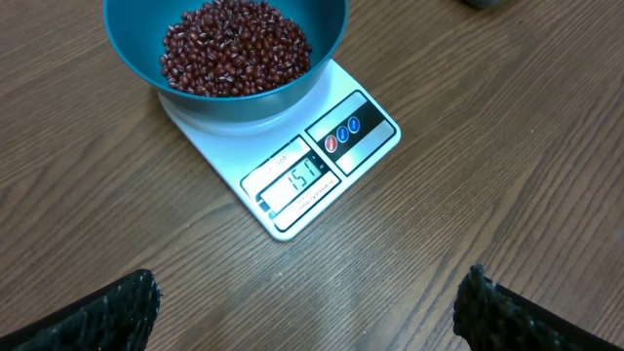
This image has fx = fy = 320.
**The blue bowl — depth in cm? Format: JSON**
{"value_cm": 24.0}

**The white scale — depth in cm? Format: JSON**
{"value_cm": 27.1}

**The display located at (299, 176) — depth in cm? Format: JSON**
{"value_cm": 26.8}

**The length of the display located at (299, 176) is what in cm? Format: JSON**
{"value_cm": 5.2}

**Looking at the picture, what's the actual width of the display located at (299, 176) in cm? Format: JSON**
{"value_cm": 2.1}

**I'm wondering how far the blue bowl located at (137, 19) is from the white scale located at (291, 157). [cm] Format: JSON**
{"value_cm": 15.9}

